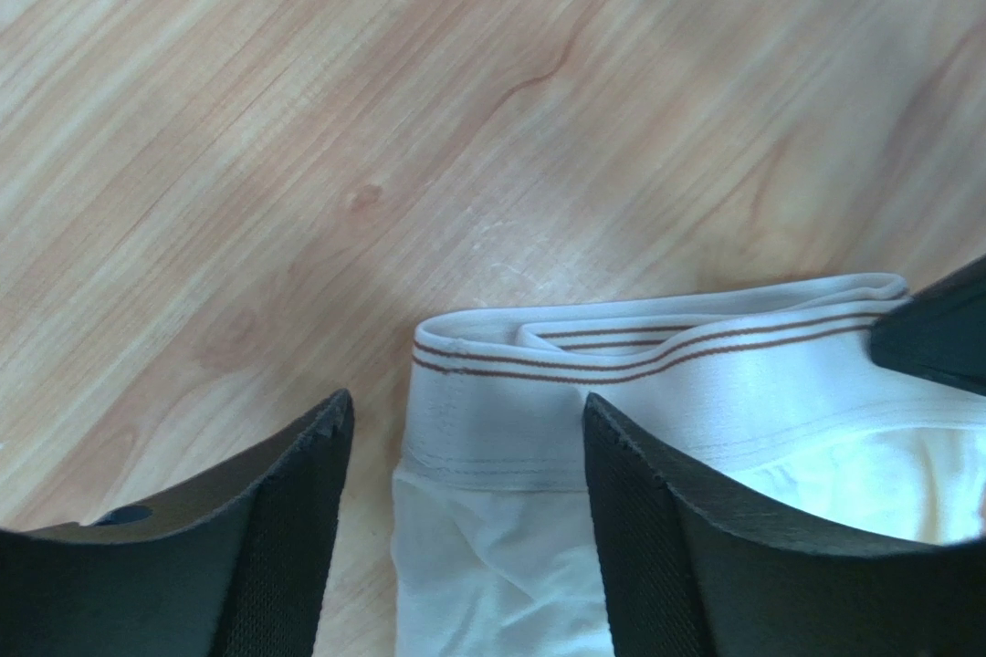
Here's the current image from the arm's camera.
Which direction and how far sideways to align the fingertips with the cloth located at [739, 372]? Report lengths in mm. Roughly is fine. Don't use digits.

Right by seventy-one millimetres.

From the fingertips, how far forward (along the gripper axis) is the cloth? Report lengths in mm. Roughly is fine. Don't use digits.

Ten millimetres.

